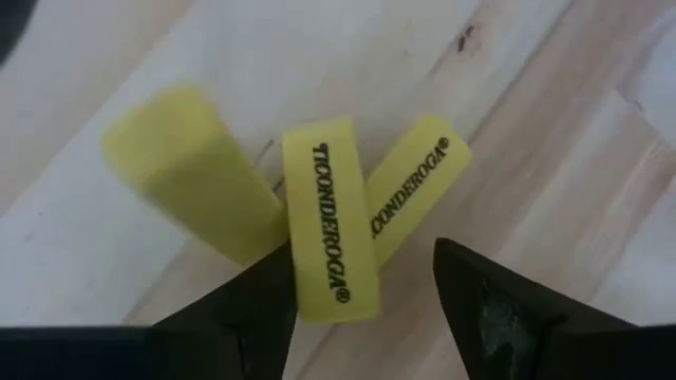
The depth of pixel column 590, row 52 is 5.0 in.
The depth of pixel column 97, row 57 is 3.8 in.
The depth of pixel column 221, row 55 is 4.1 in.
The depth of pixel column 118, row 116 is 3.9 in.
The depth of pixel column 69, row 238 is 3.8 in.
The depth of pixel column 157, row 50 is 3.9 in.
